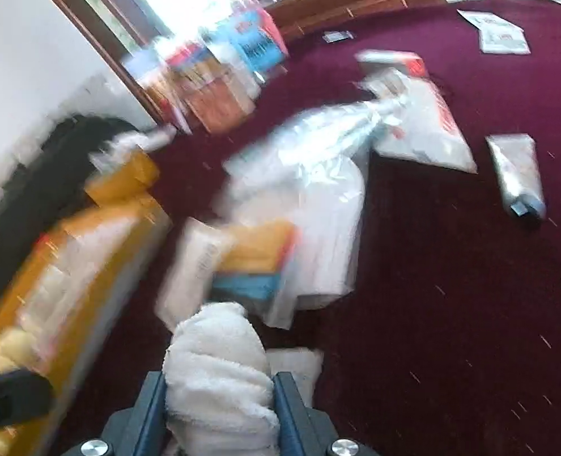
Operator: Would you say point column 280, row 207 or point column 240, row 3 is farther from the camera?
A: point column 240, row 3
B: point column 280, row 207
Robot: A
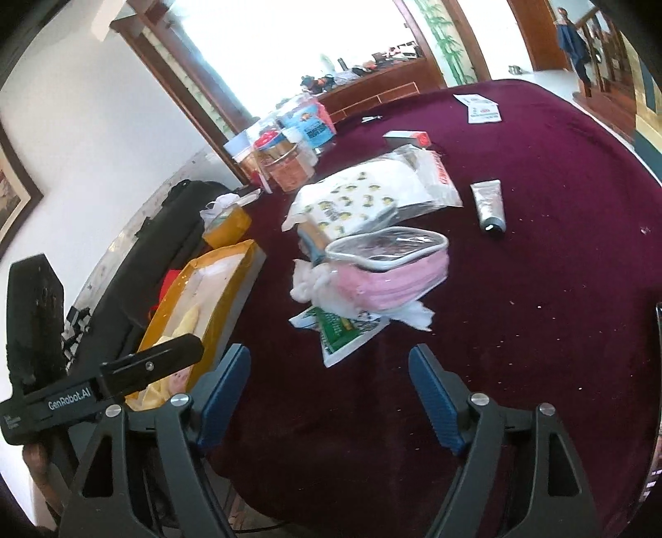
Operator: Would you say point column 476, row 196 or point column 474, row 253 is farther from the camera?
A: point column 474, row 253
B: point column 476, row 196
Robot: B
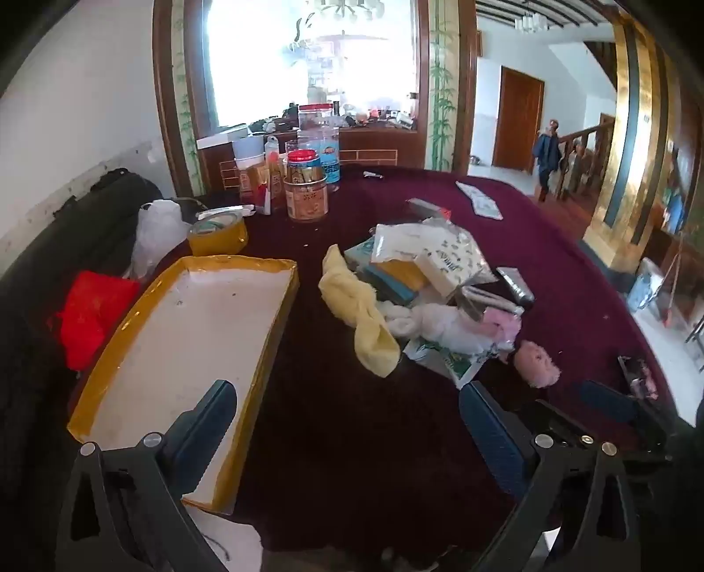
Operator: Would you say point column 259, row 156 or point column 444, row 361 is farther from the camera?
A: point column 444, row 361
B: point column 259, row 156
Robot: B
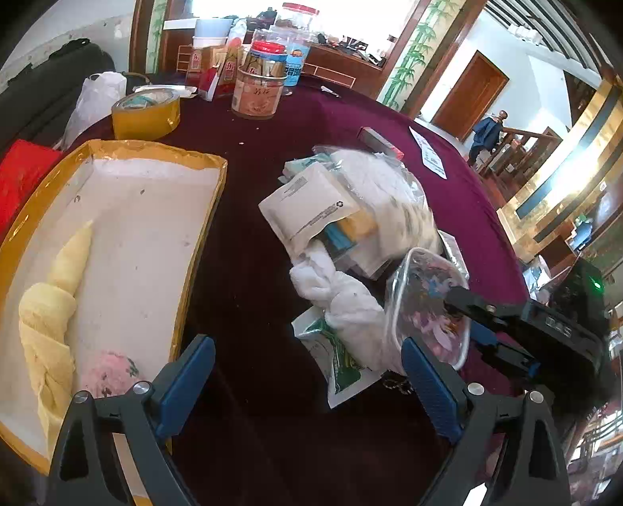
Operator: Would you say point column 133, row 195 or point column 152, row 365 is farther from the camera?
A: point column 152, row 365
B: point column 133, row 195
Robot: B
